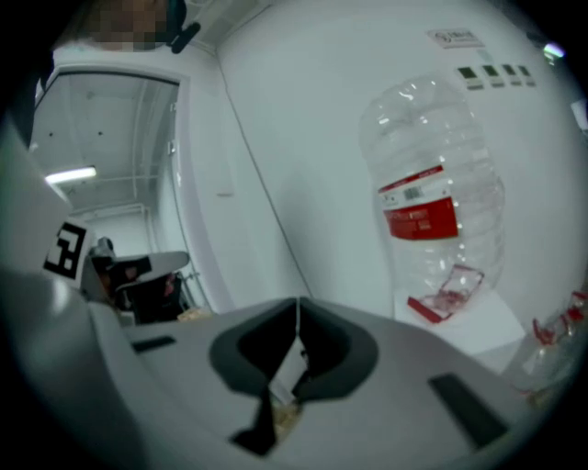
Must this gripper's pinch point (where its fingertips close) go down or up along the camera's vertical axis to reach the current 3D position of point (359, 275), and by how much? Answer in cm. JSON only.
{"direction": "down", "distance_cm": 10.0}

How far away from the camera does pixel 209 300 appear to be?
0.52 m

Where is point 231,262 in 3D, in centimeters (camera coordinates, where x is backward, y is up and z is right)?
(-61.0, -13.8, -30.3)

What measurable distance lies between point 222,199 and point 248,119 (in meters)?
0.43

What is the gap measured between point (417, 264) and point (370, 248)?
8.66 inches

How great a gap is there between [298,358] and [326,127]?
121.5 centimetres

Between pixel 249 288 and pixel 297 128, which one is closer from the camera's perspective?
pixel 297 128

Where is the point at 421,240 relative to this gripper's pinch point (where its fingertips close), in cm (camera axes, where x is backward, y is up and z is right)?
(-6.3, 4.2, 19.8)

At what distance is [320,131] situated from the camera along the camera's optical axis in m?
0.42

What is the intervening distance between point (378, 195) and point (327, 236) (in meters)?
0.22

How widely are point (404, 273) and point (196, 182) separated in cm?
82.8

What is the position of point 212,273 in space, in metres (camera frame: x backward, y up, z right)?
(-0.533, -0.174, -0.361)

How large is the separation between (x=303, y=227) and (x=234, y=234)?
35.5cm

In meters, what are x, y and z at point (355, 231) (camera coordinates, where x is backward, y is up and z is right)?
(-0.436, 0.003, 0.194)

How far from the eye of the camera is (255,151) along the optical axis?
1.884 feet

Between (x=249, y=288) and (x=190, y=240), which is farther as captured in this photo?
(x=249, y=288)

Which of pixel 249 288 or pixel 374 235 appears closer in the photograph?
pixel 374 235

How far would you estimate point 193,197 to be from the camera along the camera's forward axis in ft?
1.74

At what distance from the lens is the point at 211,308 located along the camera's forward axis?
20.58 inches

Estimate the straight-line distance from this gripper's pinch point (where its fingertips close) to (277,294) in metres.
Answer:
0.64

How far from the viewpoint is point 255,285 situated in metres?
0.68

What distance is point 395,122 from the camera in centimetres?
15.2

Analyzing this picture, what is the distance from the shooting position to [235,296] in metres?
0.58

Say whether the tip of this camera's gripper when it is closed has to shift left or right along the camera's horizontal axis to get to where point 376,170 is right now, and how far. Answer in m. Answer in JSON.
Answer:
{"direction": "right", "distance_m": 0.154}

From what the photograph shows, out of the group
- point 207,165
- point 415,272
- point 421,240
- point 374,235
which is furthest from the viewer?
point 207,165

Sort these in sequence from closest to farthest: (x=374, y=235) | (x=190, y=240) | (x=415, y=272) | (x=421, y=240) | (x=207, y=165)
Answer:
(x=421, y=240) < (x=415, y=272) < (x=374, y=235) < (x=190, y=240) < (x=207, y=165)

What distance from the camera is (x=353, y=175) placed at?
15.81 inches
